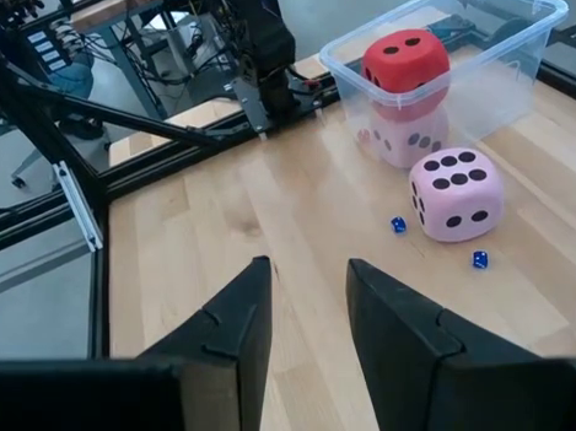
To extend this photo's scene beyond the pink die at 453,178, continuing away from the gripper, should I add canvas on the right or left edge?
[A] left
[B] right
[B] right
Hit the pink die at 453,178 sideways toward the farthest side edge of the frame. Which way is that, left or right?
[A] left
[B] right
[A] left
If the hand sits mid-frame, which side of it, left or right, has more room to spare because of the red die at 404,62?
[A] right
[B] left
[B] left
